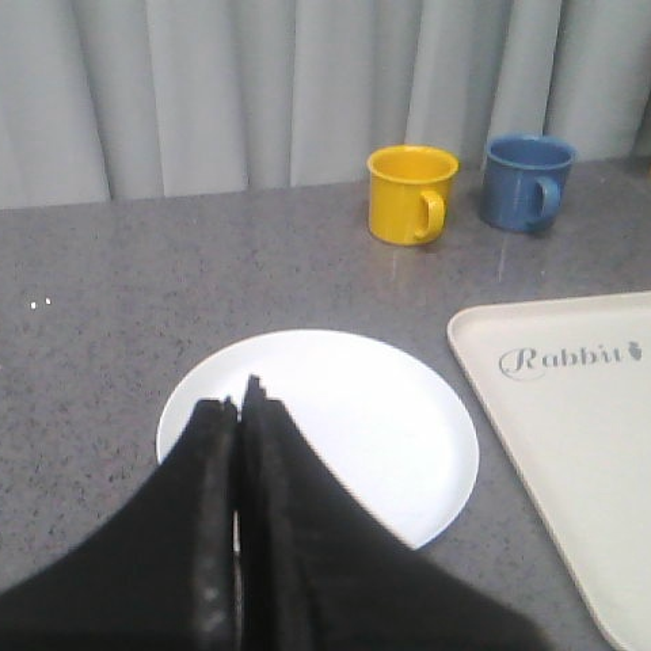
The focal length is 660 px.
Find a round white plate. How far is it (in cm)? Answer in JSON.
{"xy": [391, 427], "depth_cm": 41.7}
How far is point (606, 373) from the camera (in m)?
0.438
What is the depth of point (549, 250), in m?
0.574
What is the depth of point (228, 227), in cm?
63.9
